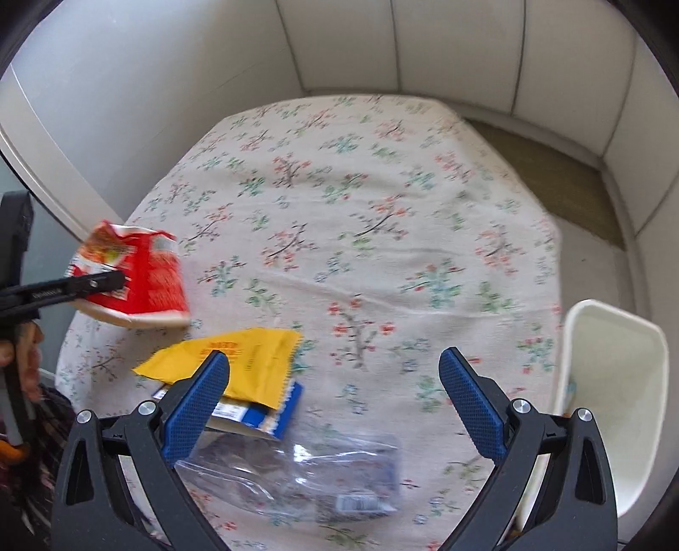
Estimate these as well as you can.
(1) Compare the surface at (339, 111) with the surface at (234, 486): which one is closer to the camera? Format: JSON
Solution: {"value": "surface at (234, 486)"}
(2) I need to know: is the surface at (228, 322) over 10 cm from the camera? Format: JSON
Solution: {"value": true}
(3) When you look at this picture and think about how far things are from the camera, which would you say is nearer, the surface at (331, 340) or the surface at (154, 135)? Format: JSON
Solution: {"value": "surface at (331, 340)"}
